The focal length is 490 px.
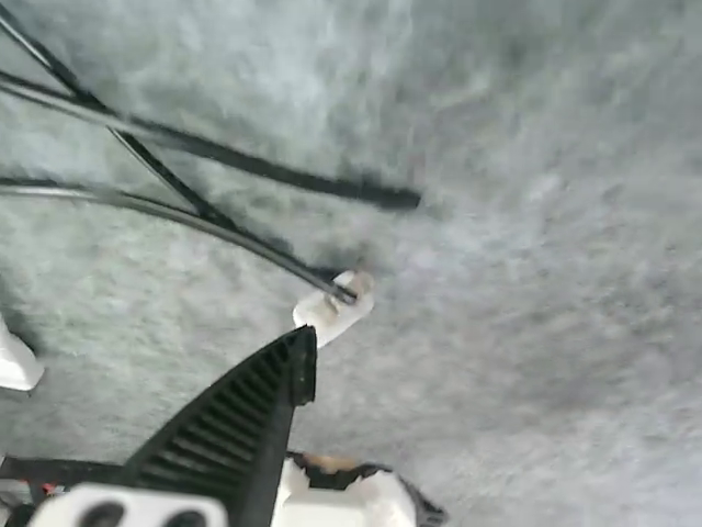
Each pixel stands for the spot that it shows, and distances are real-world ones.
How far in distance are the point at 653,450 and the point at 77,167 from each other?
270mm

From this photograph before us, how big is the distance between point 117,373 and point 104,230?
0.078 metres

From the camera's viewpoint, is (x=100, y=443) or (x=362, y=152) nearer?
(x=362, y=152)

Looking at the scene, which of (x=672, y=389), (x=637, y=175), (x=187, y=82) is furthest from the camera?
(x=672, y=389)

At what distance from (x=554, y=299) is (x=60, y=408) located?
0.705 ft

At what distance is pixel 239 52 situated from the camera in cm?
10.9

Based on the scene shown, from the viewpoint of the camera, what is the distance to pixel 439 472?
0.263m

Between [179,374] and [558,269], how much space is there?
0.153 metres

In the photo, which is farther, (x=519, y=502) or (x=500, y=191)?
(x=519, y=502)

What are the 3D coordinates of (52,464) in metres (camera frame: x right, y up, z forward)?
(-0.165, -0.107, 0.264)

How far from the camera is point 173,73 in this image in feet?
0.370

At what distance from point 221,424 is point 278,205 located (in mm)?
70

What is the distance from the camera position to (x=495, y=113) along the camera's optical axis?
0.124m

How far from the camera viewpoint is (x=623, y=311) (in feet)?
0.574

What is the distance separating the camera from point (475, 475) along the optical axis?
0.866ft

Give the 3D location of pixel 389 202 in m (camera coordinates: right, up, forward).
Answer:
(0.008, 0.018, 0.141)

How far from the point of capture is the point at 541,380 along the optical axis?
0.205 meters

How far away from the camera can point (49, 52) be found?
11.1 centimetres

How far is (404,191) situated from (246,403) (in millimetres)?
73

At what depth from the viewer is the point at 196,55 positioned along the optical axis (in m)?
0.110

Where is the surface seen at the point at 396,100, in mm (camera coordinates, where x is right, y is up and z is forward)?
(8, 39, 119)

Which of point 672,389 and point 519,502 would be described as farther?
point 519,502

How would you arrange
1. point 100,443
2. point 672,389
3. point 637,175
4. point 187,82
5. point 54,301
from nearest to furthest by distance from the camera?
point 187,82, point 637,175, point 54,301, point 672,389, point 100,443
